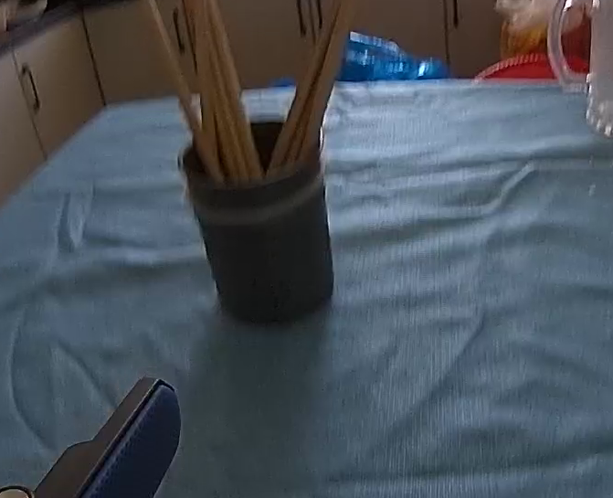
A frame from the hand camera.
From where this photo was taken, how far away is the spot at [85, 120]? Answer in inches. 64.4in
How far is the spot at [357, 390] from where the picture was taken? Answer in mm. 287mm
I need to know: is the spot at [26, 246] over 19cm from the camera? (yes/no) yes
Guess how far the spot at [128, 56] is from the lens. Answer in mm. 1617mm
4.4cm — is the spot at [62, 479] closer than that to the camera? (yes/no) no
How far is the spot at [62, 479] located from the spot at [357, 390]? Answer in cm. 22.0cm
